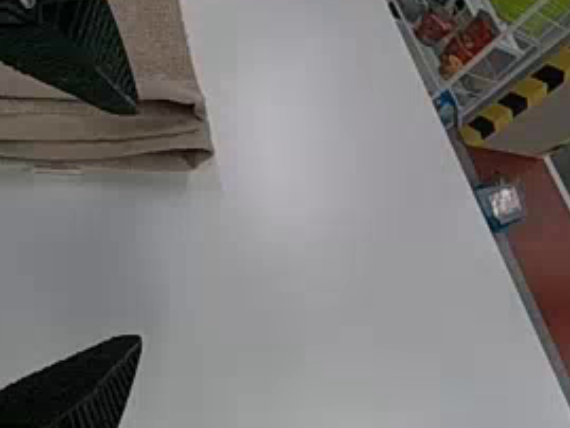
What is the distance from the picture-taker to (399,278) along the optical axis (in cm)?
40.5

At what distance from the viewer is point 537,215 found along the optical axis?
247.0cm

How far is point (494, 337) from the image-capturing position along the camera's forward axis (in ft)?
1.425

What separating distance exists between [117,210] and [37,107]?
76 millimetres

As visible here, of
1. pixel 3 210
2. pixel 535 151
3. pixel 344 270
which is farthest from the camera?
pixel 535 151

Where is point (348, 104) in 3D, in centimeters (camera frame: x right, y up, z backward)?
(6.9, 11.7, -49.1)

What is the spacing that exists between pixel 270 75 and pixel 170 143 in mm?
168

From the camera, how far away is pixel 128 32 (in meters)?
0.364

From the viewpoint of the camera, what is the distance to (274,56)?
465mm

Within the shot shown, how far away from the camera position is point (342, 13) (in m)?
0.579

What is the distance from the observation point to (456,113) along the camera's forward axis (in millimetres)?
1674

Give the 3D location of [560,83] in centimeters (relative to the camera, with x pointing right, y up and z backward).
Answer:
(126.8, 60.1, -202.4)

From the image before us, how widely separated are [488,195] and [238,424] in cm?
199.0

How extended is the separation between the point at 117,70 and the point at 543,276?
8.106 ft

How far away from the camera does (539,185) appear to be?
8.712 feet

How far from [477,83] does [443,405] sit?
1541mm

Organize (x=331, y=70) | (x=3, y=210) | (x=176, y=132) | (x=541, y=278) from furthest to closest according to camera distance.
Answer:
(x=541, y=278), (x=331, y=70), (x=176, y=132), (x=3, y=210)

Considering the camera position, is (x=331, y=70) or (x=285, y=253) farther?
(x=331, y=70)

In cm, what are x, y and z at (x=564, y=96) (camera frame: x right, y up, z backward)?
(136.2, 57.4, -213.8)

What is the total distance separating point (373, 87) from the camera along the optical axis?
53.4 centimetres

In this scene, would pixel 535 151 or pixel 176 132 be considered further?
pixel 535 151

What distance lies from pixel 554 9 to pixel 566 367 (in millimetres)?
1513
